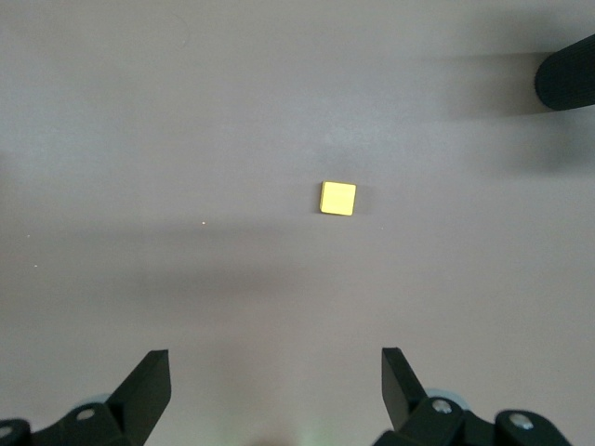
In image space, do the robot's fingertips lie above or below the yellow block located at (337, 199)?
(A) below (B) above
A
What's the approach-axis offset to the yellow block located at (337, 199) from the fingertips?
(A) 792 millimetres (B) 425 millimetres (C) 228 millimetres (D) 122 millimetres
B
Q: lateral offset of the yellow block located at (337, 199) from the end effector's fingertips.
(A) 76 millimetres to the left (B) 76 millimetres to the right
B
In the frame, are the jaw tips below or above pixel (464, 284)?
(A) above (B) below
B
